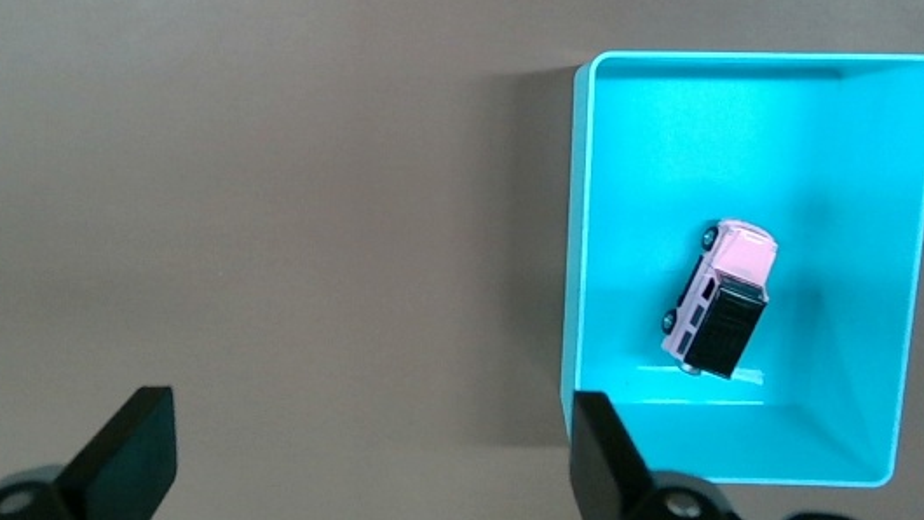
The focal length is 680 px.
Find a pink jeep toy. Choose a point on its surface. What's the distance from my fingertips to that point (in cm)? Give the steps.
Where the fingertips would meet: pixel (379, 405), depth ≈ 16.4 cm
Pink jeep toy: pixel (708, 327), depth ≈ 50.2 cm
Ahead = object depth − fingertip depth = 50.2 − 16.4 = 33.8 cm
Right of the fingertips ≈ 22.3 cm
Down from the fingertips ≈ 6.5 cm
Distance = √(ahead² + right² + down²) = √(33.8² + 22.3² + 6.5²) = 41.0 cm
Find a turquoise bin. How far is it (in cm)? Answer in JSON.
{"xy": [809, 147], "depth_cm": 53.8}
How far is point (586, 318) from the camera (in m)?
0.563
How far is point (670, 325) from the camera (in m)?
0.550
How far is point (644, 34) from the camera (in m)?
0.534
